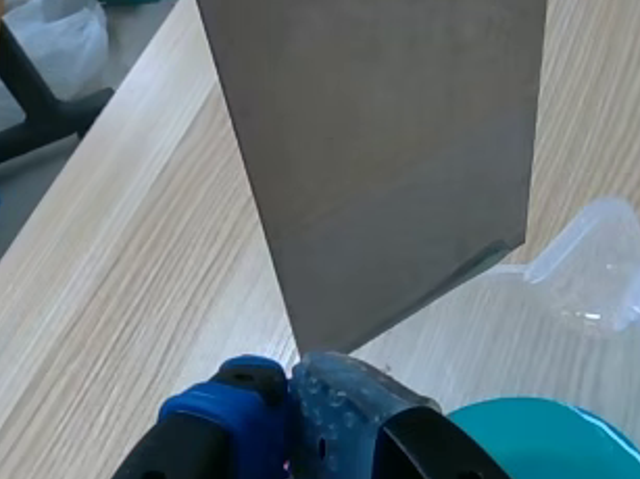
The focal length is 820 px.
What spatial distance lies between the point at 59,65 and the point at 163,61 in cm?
151.2

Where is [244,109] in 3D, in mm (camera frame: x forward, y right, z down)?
(91, -8, -14)

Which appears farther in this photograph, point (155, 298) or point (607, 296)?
point (155, 298)

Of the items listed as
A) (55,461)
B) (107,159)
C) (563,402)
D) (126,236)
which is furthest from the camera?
(107,159)

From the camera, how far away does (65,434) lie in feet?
1.119

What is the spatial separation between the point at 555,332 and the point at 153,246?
23.2 centimetres

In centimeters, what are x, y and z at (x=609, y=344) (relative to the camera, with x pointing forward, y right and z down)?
(21.5, 7.3, 2.7)

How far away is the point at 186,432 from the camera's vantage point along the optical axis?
9.9 centimetres

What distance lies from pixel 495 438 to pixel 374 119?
0.172 meters

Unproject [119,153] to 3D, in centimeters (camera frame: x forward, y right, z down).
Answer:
(46.5, -11.3, -4.9)

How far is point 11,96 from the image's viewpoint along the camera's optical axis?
189.4cm

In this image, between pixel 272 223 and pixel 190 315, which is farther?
pixel 190 315

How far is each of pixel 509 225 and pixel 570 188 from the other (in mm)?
220

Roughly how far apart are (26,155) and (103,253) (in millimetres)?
1642

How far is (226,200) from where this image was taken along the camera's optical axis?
0.409 metres

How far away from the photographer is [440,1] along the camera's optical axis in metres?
0.100

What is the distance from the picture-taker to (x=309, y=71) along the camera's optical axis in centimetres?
9.4

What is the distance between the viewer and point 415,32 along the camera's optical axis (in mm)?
100

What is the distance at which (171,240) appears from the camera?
15.82 inches

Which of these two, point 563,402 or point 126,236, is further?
point 126,236

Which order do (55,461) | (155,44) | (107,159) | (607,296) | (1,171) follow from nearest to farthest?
(607,296)
(55,461)
(107,159)
(155,44)
(1,171)

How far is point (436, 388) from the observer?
9.69 inches

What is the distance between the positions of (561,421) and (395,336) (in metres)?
0.059
